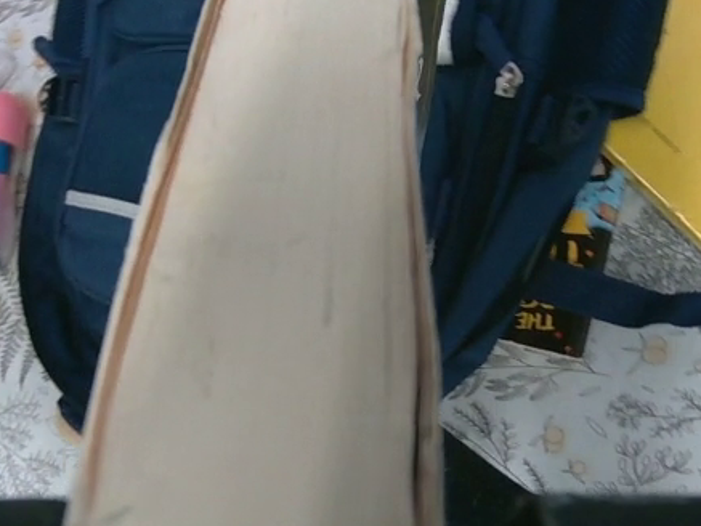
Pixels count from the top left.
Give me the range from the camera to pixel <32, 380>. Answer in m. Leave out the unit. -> 0.482
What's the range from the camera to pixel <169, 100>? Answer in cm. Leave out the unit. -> 41.2
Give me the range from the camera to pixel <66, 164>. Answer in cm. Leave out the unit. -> 46.7
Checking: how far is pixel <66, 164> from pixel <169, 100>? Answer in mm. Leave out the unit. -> 105
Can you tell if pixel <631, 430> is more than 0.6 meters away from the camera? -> No.
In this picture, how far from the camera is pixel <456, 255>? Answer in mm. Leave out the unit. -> 319
